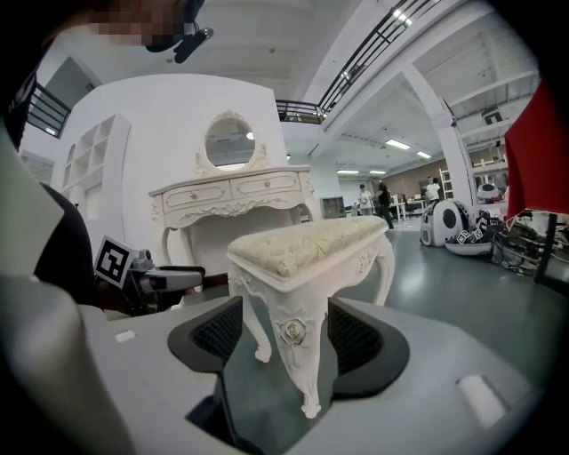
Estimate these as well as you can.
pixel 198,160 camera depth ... 37.6 in.
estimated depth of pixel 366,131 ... 115.7 in.
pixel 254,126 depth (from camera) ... 42.0 in.
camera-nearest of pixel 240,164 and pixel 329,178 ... Pixel 240,164.
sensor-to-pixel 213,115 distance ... 37.9 in.
